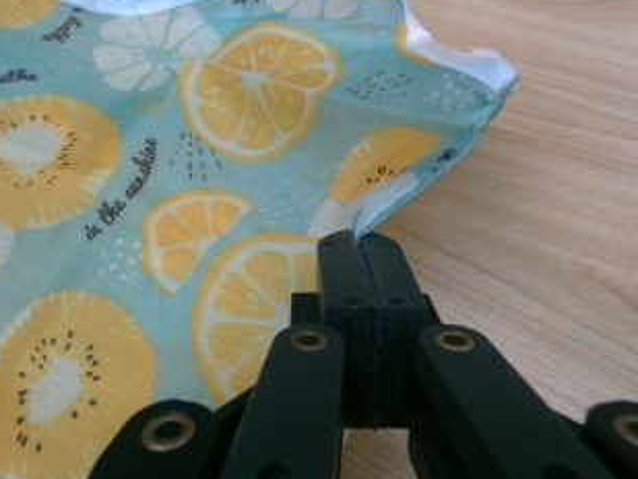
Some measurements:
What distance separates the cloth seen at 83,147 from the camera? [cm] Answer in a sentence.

The camera sees the cloth seen at 83,147 at a depth of 17.3 cm.

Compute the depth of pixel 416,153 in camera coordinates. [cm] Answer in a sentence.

The z-distance from the camera to pixel 416,153 is 14.6 cm.

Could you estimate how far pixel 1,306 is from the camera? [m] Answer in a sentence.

The distance from the camera to pixel 1,306 is 0.143 m.

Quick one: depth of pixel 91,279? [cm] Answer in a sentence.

Seen from the camera, pixel 91,279 lies at a depth of 14.5 cm.

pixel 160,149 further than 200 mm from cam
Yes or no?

No

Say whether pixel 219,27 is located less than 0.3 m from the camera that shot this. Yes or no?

Yes

